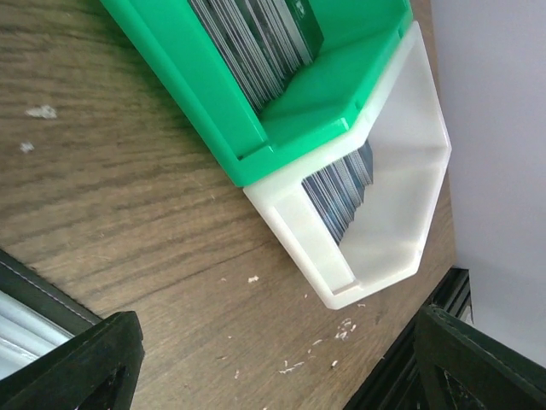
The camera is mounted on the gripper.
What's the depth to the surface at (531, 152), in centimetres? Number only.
52.7
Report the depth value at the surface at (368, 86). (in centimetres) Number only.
18.9
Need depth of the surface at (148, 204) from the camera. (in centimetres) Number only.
17.2
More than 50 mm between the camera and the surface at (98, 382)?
yes
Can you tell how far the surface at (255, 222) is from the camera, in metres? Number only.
0.229
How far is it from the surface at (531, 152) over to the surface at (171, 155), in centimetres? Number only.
58.0
